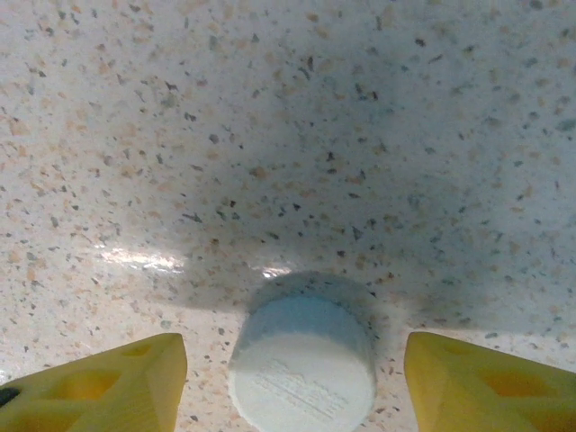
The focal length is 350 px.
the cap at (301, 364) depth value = 0.092 meters
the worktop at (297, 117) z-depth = 0.085 meters
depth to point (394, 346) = 0.105 meters
